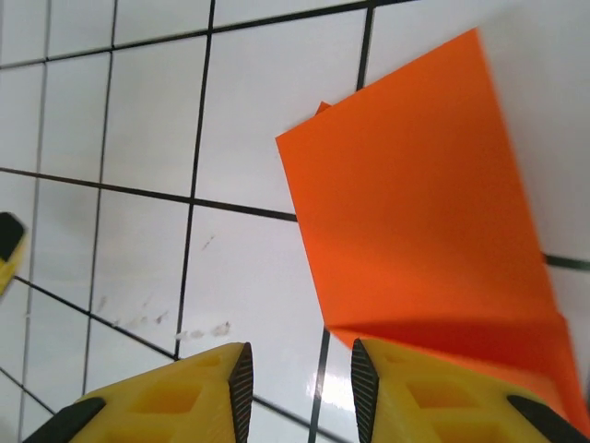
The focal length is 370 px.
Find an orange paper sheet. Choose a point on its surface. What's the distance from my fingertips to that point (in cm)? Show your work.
Where the fingertips would meet: pixel (302, 360), depth ≈ 9.3 cm
Orange paper sheet: pixel (422, 249), depth ≈ 14.8 cm
Forward = object depth − fingertip depth = 14.8 − 9.3 = 5.5 cm
Right of the fingertips ≈ 5.0 cm
Down from the fingertips ≈ -2.5 cm
Total distance = √(forward² + right² + down²) = √(5.5² + 5.0² + (-2.5)²) = 7.8 cm
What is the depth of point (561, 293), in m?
0.126
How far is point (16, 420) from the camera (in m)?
0.350
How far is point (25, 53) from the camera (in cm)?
33.6
